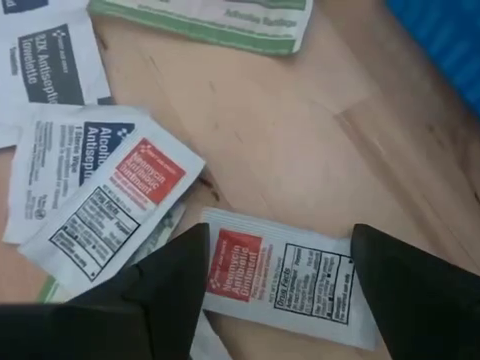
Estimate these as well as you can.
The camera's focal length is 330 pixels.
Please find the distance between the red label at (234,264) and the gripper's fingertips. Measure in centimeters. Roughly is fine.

Around 2 centimeters, I'd say.

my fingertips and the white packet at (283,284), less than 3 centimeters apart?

Yes.

